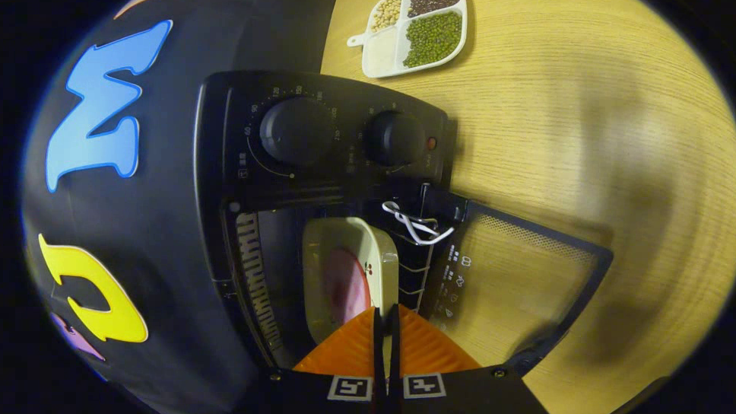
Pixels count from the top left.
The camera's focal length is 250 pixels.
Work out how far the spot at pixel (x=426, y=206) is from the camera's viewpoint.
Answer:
about 0.179 m
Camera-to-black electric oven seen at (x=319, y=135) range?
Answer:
about 0.109 m
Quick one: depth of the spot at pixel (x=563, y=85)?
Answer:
about 0.107 m
